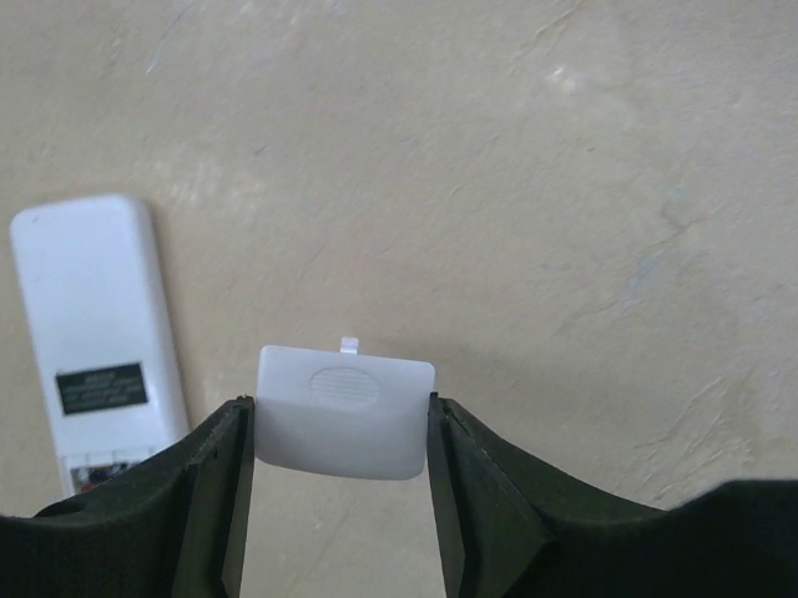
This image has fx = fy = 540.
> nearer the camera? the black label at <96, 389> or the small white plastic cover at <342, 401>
small white plastic cover
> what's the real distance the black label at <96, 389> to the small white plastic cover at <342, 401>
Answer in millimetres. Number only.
114
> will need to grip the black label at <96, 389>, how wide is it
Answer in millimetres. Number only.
16
